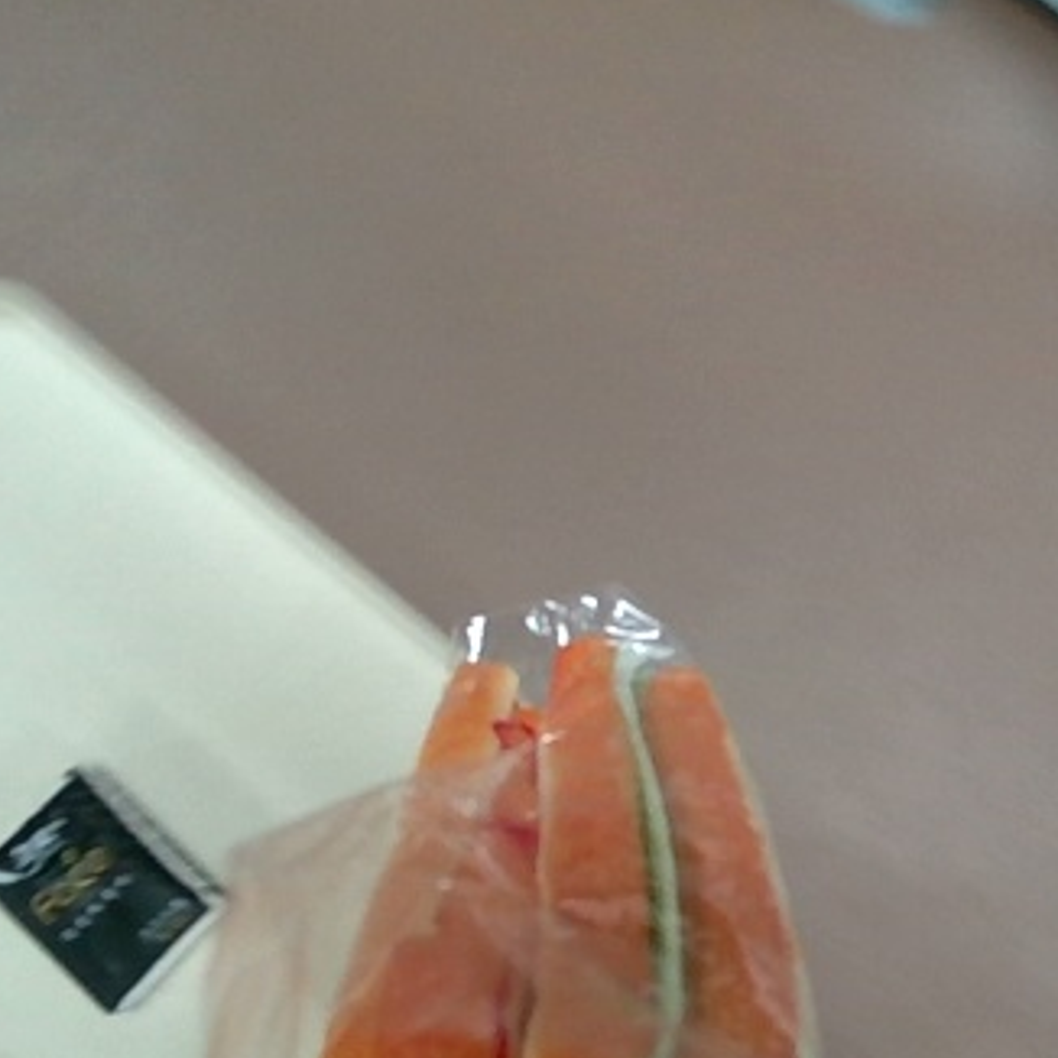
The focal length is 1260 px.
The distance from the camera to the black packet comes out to 43.5 centimetres.
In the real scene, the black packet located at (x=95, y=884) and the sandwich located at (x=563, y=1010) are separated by 36.9 centimetres, point to point.
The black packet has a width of 7.3 centimetres.
